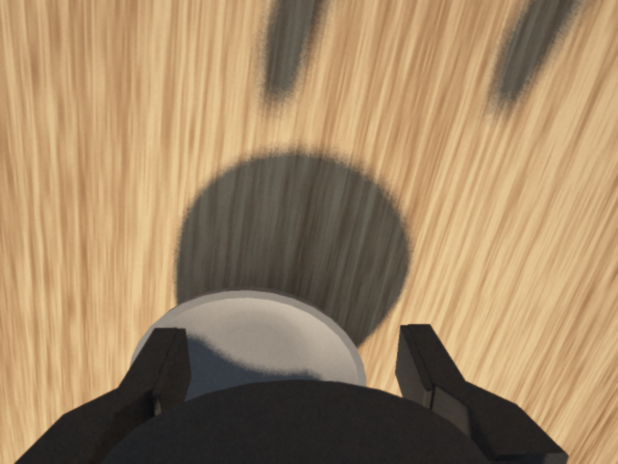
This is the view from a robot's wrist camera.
Find the depth of the spot at (63, 396). Answer in a sentence. Answer: I'd estimate 19.5 cm.
i need the depth for the spot at (62, 277)
Answer in a sentence. Answer: I'd estimate 17.2 cm.
Estimate the distance between the camera and the spot at (47, 412). Tell me briefly. Answer: Depth: 19.9 cm.
Can you tell if the spot at (165, 19) is more than 20 cm away from the camera? (Y/N) Answer: N
Are the camera and the spot at (124, 239) more than 12 cm apart? (Y/N) Answer: Y
